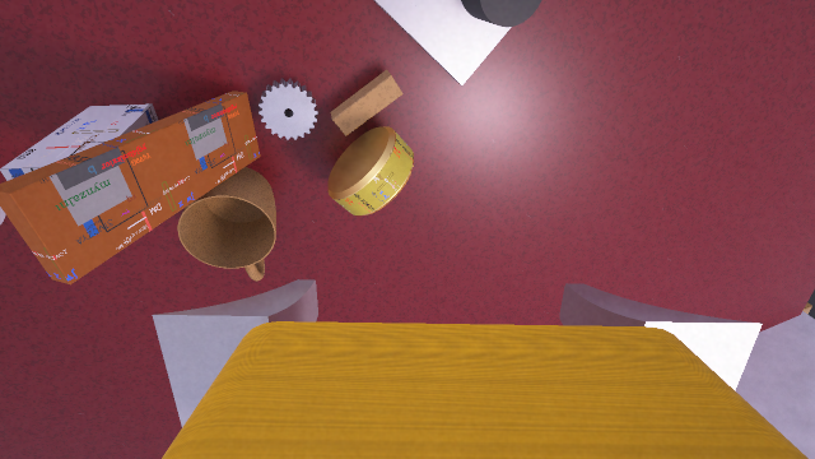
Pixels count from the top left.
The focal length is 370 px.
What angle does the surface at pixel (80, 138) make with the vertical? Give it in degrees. 0 deg
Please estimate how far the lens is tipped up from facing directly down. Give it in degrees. 38 deg
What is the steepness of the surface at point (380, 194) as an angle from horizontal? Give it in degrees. 1 deg
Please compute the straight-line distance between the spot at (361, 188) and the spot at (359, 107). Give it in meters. 0.079m
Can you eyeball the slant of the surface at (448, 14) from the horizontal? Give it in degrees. 0 deg
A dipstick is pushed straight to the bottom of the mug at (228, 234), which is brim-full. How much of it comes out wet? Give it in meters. 0.067m
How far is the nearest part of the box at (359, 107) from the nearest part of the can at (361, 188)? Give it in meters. 0.012m
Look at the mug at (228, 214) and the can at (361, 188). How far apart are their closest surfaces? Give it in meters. 0.053m
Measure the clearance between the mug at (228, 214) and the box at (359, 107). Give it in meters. 0.091m
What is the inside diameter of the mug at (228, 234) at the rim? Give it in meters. 0.076m
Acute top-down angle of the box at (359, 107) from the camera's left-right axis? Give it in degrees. 32 deg
